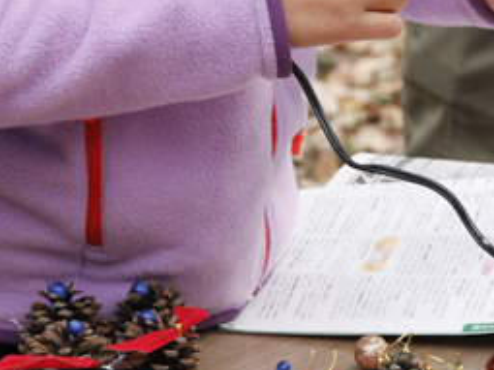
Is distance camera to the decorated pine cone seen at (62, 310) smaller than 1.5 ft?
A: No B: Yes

A

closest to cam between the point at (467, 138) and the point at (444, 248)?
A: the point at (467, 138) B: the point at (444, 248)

B

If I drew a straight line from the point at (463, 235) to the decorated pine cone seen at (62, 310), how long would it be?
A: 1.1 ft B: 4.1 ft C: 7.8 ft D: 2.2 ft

A

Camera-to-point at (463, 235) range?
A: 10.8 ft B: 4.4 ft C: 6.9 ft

B

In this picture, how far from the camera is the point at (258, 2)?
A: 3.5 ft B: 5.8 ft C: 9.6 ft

A

